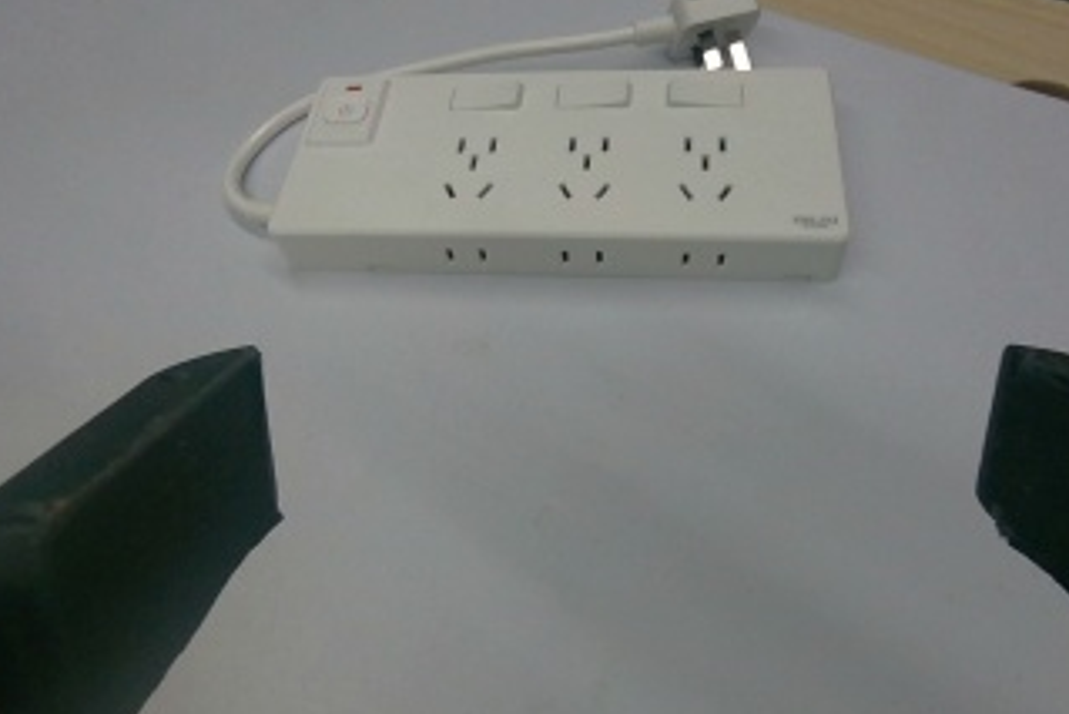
What length does the power strip have? roughly 21.0 centimetres
